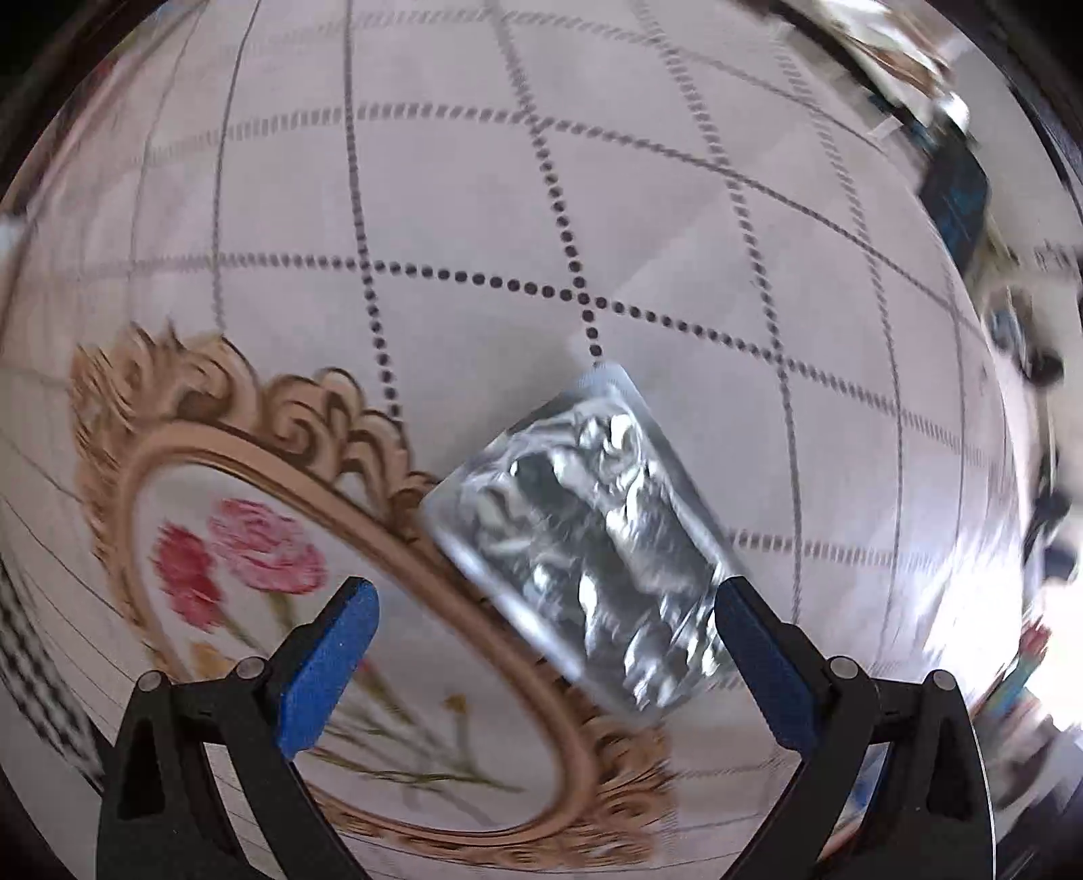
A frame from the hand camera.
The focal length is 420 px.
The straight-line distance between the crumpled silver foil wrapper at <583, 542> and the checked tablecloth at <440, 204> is 10.7cm.
